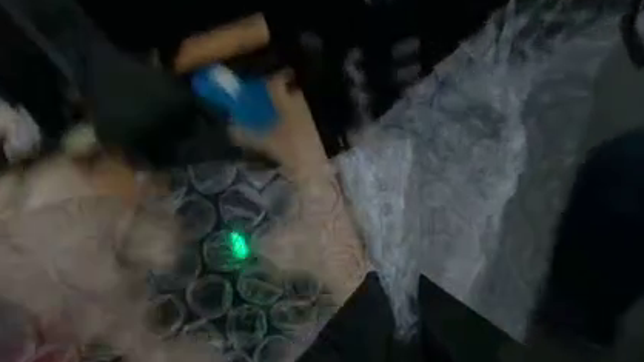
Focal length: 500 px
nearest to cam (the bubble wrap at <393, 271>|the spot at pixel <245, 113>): The bubble wrap at <393, 271>.
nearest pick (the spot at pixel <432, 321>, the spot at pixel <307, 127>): The spot at pixel <432, 321>.
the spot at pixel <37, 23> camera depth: 391 mm.
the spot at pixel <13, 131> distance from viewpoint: 768 mm.
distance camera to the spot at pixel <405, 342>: 90 mm.
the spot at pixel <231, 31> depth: 842 mm.
